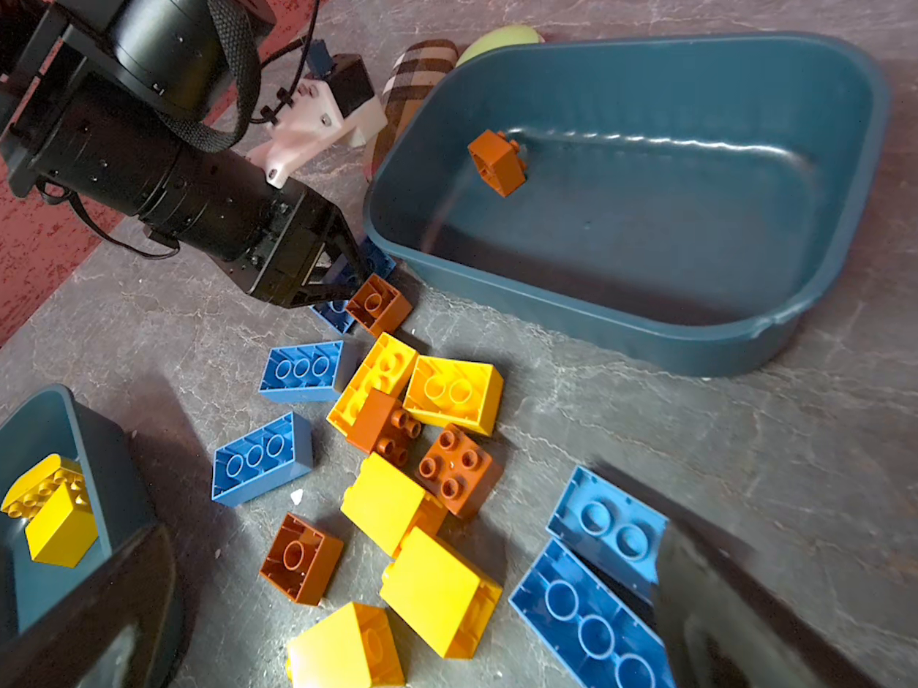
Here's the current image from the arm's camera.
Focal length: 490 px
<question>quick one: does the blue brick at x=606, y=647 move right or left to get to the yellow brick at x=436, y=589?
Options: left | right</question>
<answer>left</answer>
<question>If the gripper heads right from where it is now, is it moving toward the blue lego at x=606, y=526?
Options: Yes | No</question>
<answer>Yes</answer>
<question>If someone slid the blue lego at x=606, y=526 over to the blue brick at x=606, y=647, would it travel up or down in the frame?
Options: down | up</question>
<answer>down</answer>
